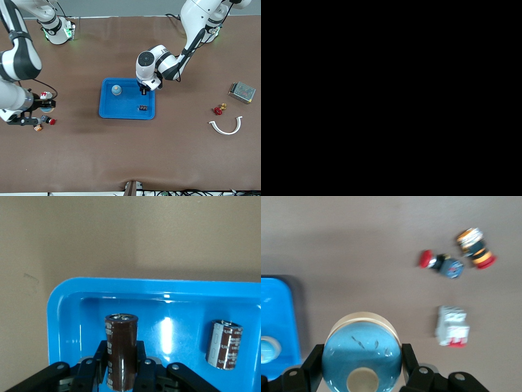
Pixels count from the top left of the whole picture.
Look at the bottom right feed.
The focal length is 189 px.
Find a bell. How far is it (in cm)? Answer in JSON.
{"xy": [361, 362], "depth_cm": 11.9}
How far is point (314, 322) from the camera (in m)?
0.445
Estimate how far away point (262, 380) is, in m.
0.104
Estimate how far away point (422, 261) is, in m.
0.372
